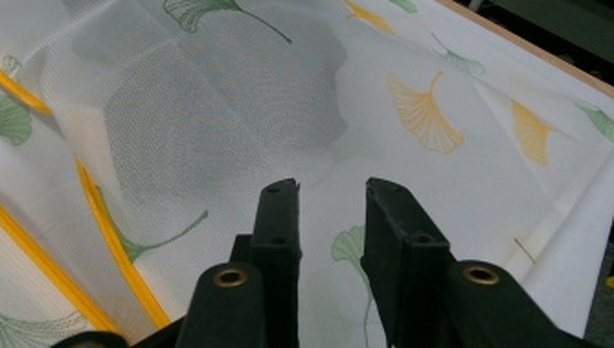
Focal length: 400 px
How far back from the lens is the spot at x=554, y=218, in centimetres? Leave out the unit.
26.7
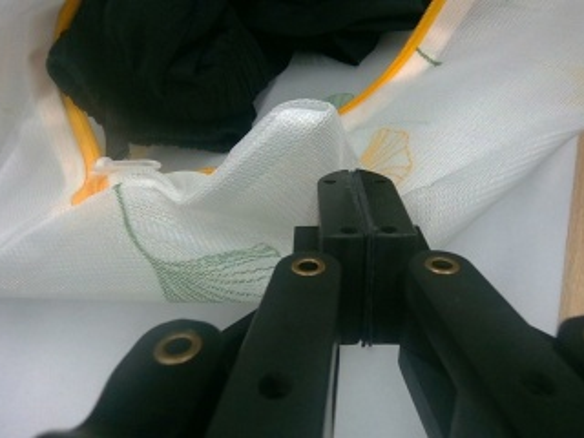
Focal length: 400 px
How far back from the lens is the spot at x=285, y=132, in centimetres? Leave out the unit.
11.0
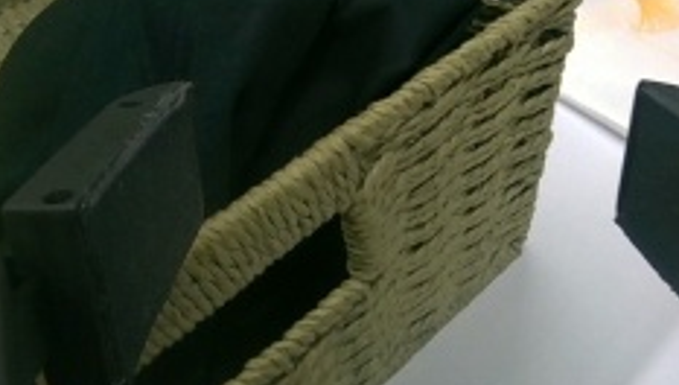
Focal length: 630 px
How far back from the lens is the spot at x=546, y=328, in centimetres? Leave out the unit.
22.4
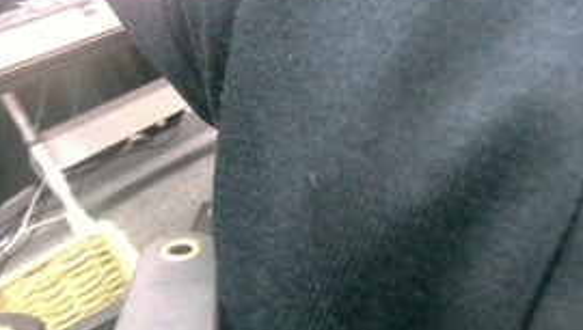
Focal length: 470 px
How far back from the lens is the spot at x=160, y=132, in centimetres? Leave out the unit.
223.3
